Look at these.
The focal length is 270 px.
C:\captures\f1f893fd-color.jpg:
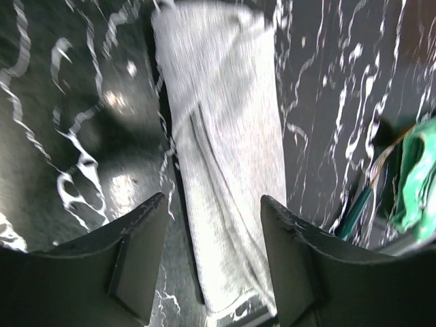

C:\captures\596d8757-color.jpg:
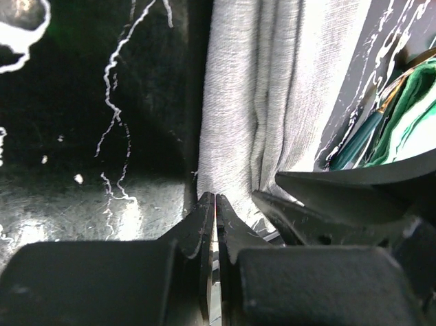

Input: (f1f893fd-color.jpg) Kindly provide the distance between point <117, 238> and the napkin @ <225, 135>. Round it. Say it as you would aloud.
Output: twelve centimetres
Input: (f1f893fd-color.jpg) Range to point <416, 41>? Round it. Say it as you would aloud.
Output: thirty-three centimetres
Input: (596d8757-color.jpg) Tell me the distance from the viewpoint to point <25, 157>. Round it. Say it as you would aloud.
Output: nine centimetres
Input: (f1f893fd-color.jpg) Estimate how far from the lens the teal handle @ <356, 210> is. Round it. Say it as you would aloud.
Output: thirty-five centimetres
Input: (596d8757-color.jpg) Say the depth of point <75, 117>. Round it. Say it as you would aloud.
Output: nine centimetres
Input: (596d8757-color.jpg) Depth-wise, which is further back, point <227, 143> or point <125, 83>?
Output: point <227, 143>
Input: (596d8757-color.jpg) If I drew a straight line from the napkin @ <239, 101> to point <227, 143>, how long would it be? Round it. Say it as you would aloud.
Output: two centimetres
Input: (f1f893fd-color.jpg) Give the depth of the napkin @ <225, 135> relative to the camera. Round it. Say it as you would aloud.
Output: nineteen centimetres
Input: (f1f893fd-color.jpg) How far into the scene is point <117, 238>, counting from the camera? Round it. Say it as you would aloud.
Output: eight centimetres
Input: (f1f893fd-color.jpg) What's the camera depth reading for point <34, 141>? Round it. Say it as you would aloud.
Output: fifteen centimetres
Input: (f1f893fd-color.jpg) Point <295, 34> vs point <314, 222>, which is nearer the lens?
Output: point <295, 34>
